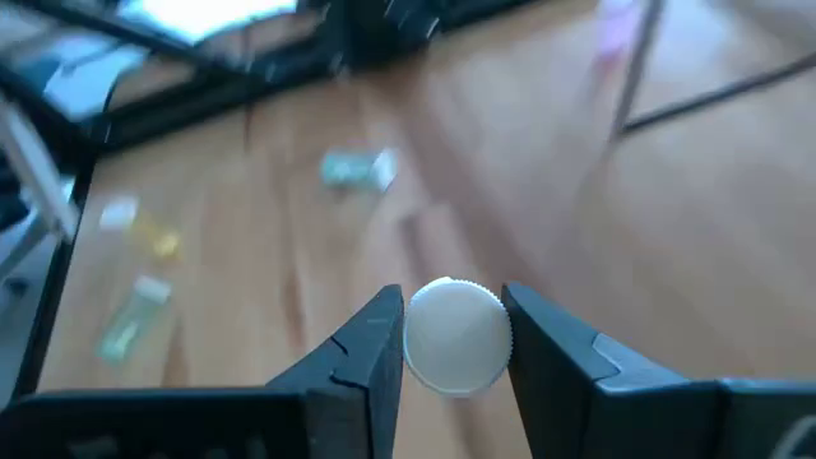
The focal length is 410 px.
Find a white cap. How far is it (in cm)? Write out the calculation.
Position in the image: (458, 334)
Edge pixels: (452, 397), (463, 281)
Apparent span = sqrt((463 - 452)^2 + (397 - 281)^2) = 117 px
True span: about 2.5 cm
Distance = focal length * true span / apparent span = 410 * 2.5 / 117 = 8.8 cm
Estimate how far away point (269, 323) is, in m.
0.318
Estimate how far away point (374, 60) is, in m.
0.465
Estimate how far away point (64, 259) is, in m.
0.402
